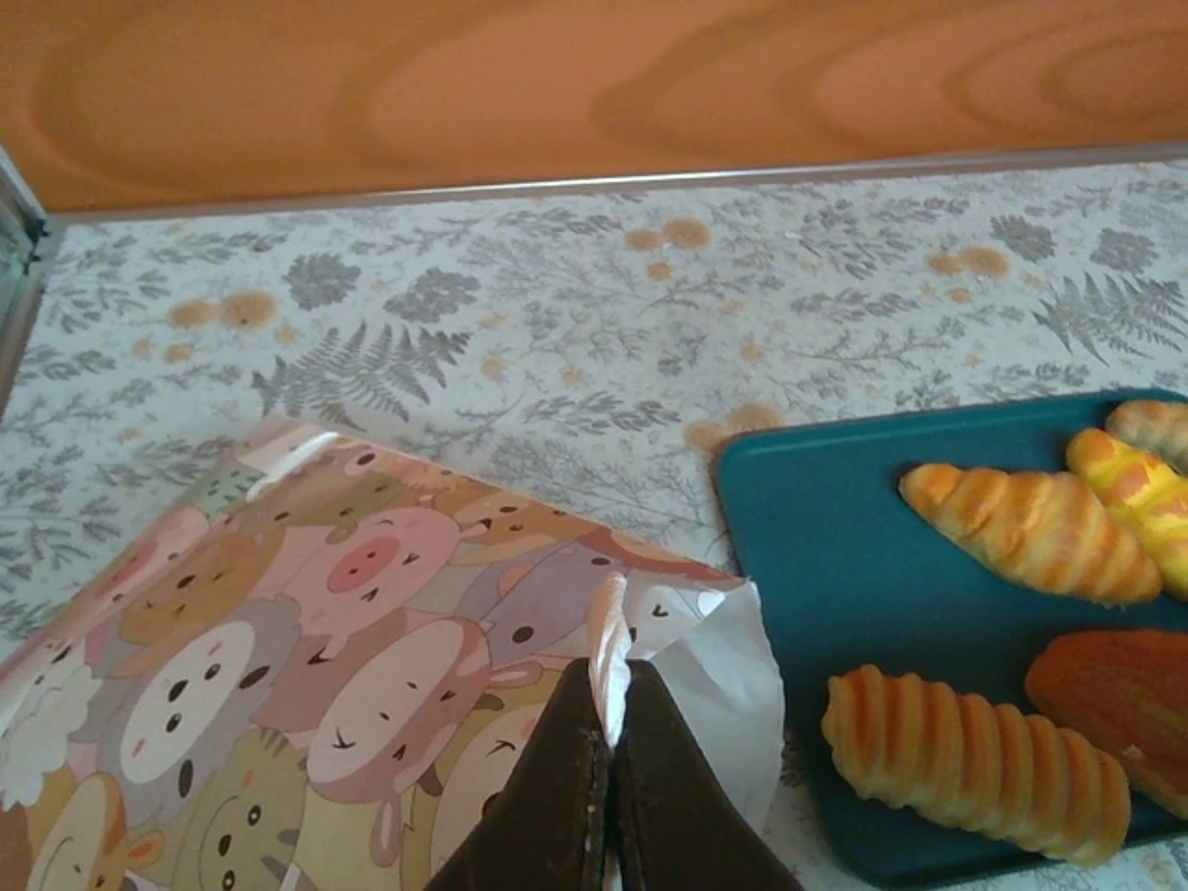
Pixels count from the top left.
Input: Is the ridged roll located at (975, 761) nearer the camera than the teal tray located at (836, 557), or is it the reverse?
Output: ridged roll
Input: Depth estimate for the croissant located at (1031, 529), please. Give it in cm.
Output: 41.8
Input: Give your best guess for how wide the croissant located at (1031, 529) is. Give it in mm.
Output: 70
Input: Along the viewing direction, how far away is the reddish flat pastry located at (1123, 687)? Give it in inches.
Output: 14.8
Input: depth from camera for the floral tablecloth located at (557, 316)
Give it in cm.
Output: 55.6
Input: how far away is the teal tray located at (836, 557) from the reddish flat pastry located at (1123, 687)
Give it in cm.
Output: 15.8
